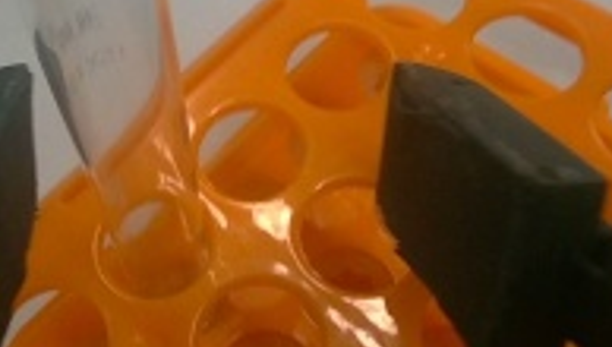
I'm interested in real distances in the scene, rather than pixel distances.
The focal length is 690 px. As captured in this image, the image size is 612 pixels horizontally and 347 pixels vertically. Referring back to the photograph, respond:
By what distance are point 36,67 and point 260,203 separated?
0.341 feet

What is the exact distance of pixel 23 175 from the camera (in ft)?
0.279

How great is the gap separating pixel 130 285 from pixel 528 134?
61 millimetres

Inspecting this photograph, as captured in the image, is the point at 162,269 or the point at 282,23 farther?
the point at 282,23

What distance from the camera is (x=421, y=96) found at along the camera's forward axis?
0.088 meters

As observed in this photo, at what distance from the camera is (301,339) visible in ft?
0.346

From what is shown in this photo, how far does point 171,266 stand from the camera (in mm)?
107

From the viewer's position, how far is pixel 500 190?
0.250 feet

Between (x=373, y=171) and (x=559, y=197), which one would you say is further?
(x=373, y=171)

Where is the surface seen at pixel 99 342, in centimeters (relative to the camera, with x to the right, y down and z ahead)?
(-3.2, 2.7, 10.5)

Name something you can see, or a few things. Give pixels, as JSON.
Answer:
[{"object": "single glass tube", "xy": [102, 42]}]

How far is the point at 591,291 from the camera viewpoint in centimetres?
7.6

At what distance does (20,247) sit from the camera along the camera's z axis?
0.083 metres

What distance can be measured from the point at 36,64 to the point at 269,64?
0.091m

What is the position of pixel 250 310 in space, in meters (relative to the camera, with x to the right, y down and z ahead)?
(-0.009, 0.021, 0.106)

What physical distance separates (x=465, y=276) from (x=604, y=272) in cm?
1.4

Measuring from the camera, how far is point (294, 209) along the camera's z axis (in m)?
0.111
